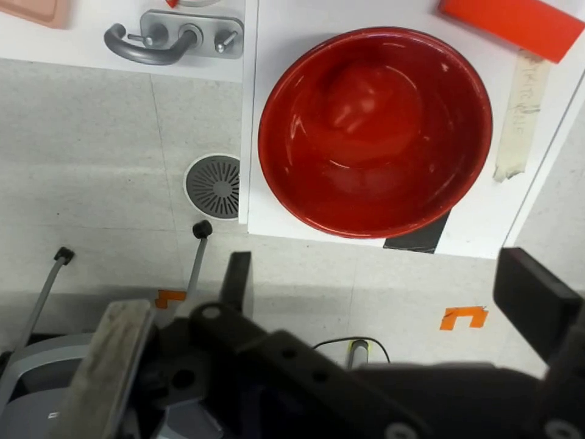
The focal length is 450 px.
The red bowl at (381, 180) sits 36.5 centimeters from the camera.
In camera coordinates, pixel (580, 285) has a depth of 157.5 centimeters.
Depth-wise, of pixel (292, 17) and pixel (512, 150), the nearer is pixel (292, 17).
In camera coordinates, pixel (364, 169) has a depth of 36.7 centimeters.
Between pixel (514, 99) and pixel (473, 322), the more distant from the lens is pixel (473, 322).
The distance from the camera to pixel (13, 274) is 168.9 centimeters.
